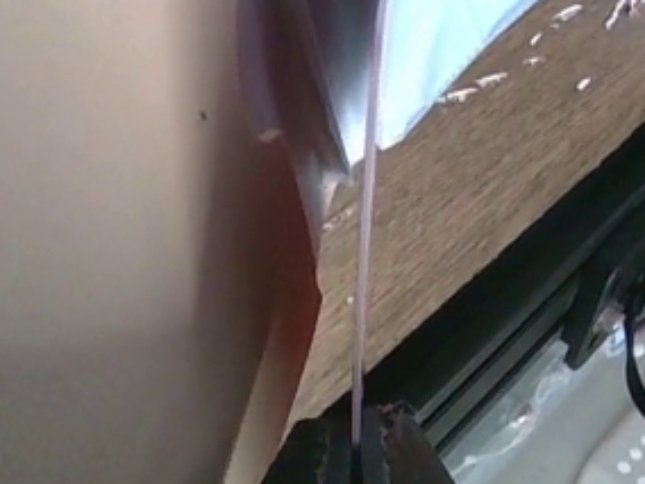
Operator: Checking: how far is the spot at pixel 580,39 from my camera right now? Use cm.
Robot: About 19.9cm
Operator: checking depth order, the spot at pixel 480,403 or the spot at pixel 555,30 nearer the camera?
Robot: The spot at pixel 555,30
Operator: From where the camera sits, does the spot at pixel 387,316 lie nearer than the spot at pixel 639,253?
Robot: Yep
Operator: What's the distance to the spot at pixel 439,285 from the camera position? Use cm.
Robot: About 22.2cm
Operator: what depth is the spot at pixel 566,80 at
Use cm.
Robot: About 20.7cm
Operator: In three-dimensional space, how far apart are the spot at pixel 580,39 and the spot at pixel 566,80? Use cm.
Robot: About 1.2cm
